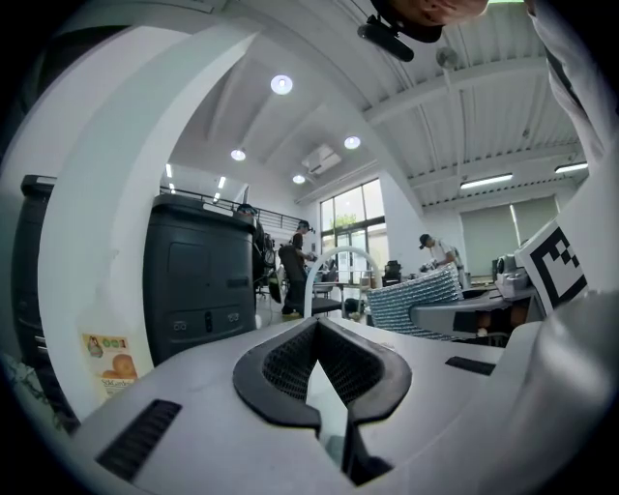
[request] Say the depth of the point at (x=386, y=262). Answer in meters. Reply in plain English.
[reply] The point at (x=386, y=262) sits about 4.58 m away.
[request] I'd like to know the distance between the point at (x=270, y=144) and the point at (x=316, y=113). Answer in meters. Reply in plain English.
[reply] Straight line: 2.04 m.
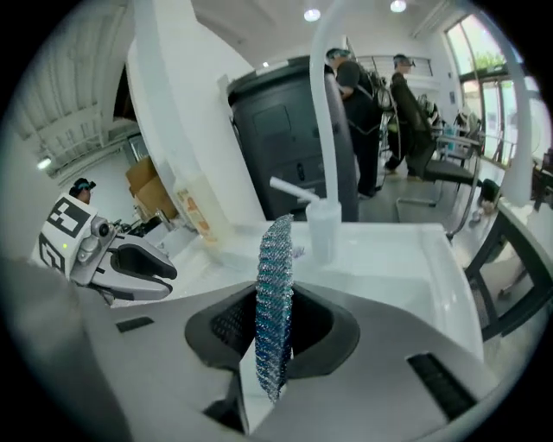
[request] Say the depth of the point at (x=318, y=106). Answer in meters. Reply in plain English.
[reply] The point at (x=318, y=106) sits about 0.12 m away.
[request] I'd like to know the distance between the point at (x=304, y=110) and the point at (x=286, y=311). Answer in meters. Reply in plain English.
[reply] Straight line: 0.65 m.
